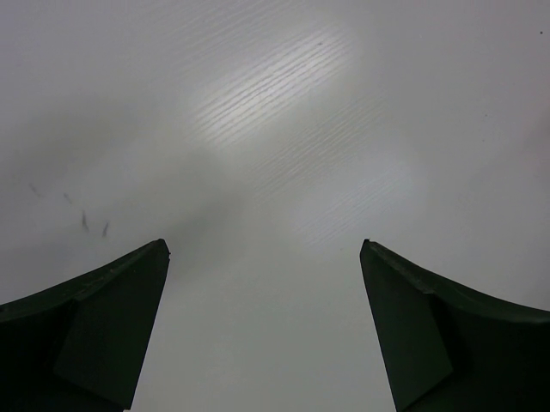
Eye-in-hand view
Input: What is the depth value of point column 359, row 298?
A) 36.4 centimeters B) 92.7 centimeters C) 58.1 centimeters
Output: A) 36.4 centimeters
Input: Estimate, in the real 3D scene, the distance from point column 134, row 63 to point column 82, row 267.
A) 11.2 centimeters B) 16.7 centimeters
Output: B) 16.7 centimeters
Input: point column 84, row 295 vs point column 230, row 182, which is further away
A) point column 230, row 182 B) point column 84, row 295
Output: A) point column 230, row 182
Input: From where this photo was taken, how far away is point column 143, row 117?
A) 84.7 centimeters B) 26.2 centimeters C) 38.7 centimeters D) 57.2 centimeters
Output: B) 26.2 centimeters
Input: How far back from the lens is point column 134, row 63?
A) 25.2 centimeters B) 39.3 centimeters
Output: A) 25.2 centimeters
Input: How far back from the lens is point column 82, row 267?
A) 6.8 centimeters B) 27.2 centimeters C) 13.6 centimeters
Output: B) 27.2 centimeters
